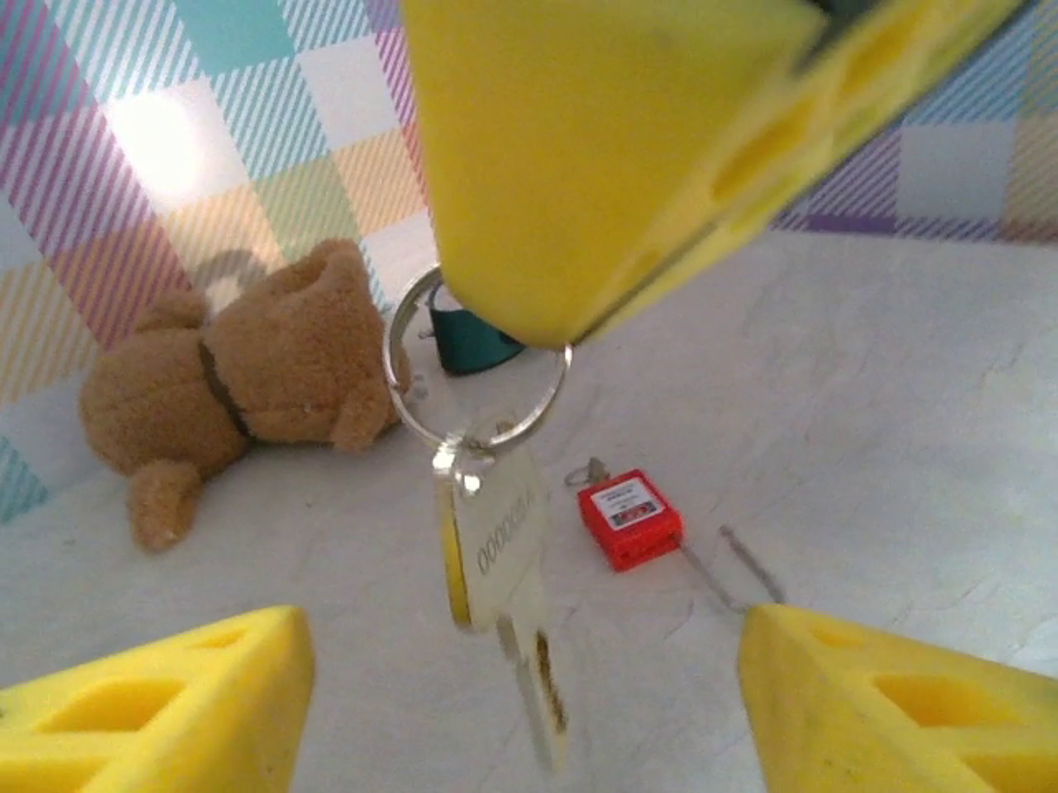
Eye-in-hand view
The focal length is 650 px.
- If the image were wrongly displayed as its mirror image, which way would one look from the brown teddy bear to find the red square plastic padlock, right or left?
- Left
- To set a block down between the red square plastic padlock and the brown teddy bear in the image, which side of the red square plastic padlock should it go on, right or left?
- Left
